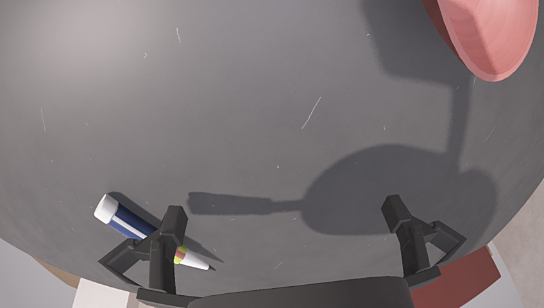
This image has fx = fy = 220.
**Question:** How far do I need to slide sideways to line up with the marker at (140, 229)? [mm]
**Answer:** 93 mm left

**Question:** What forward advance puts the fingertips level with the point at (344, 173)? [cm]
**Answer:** 1.4 cm

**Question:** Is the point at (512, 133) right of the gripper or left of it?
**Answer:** right

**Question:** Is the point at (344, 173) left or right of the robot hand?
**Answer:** right

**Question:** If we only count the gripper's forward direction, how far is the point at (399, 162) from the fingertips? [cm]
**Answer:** 1.5 cm

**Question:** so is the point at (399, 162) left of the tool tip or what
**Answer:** no

